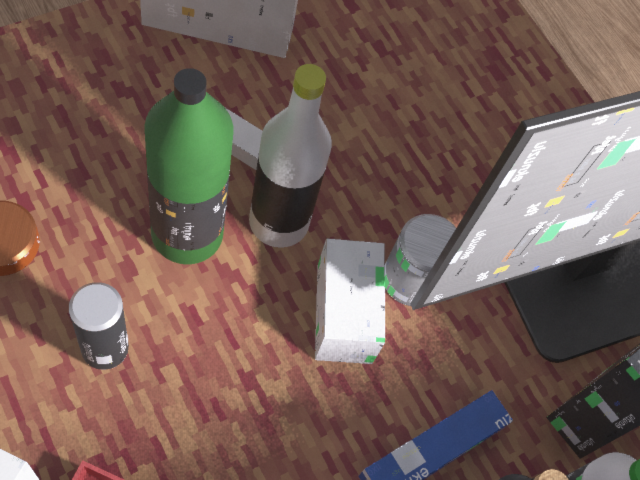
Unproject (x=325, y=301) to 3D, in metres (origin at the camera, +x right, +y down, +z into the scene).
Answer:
(0.006, 0.069, 1.005)

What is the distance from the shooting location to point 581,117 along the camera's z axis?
2.165 ft

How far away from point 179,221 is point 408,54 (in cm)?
46.9

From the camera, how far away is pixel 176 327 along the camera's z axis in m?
1.05

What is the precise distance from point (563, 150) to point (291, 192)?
360mm

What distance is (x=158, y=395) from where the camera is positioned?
3.314 ft

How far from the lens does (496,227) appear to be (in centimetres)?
81.2

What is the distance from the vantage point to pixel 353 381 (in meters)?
1.05

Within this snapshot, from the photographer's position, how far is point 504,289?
113.0 centimetres

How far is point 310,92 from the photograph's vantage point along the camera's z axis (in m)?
0.86

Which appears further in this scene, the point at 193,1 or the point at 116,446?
the point at 193,1

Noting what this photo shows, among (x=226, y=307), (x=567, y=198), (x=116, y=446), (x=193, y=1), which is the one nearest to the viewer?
(x=567, y=198)

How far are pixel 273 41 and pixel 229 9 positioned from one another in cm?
7.6

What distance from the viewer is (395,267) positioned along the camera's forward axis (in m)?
1.05

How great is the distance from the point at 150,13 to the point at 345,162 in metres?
0.33

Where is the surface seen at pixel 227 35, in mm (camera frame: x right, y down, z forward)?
(-125, -277, 1218)

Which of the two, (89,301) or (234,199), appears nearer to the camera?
(89,301)

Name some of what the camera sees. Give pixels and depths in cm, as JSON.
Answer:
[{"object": "box", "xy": [350, 301], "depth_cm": 100.9}]
